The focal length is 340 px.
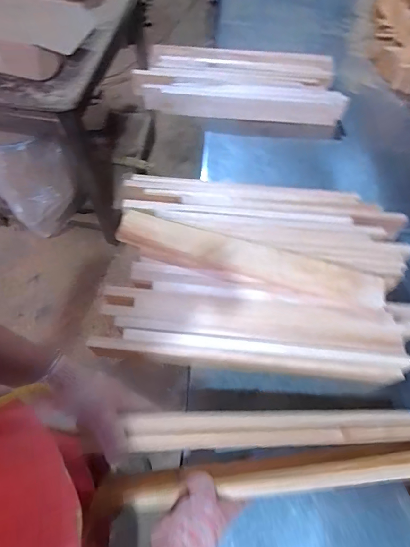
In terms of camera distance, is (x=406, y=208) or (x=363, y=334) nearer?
(x=363, y=334)

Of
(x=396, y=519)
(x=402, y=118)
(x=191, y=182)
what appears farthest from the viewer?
(x=402, y=118)

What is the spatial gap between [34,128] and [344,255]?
102.9 cm

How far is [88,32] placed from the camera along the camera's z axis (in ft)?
3.520

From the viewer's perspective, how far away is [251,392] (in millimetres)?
621

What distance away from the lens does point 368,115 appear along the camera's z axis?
40.50 inches

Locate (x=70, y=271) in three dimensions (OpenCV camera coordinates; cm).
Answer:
(-62.4, -0.8, 158.2)

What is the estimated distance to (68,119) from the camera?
1032 millimetres

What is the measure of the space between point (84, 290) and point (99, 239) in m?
0.305

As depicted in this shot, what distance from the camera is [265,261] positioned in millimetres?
639

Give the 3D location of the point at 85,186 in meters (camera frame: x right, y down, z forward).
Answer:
(-0.506, -0.367, 1.447)

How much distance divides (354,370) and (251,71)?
2.873ft

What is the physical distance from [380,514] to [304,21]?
1.580 metres

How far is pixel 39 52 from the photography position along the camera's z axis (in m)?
0.973

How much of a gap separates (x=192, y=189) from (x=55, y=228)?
1104 mm

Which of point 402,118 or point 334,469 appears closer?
point 334,469

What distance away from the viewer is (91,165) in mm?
1320

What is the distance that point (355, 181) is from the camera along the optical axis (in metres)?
0.908

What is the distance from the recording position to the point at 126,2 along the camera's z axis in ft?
3.979

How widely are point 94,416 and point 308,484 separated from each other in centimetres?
30.6

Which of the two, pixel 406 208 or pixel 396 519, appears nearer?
pixel 396 519

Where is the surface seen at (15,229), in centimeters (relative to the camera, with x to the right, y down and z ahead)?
(-91.8, -21.2, 166.0)

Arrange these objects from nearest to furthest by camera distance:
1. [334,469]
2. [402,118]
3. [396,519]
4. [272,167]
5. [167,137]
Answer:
[334,469]
[396,519]
[272,167]
[402,118]
[167,137]
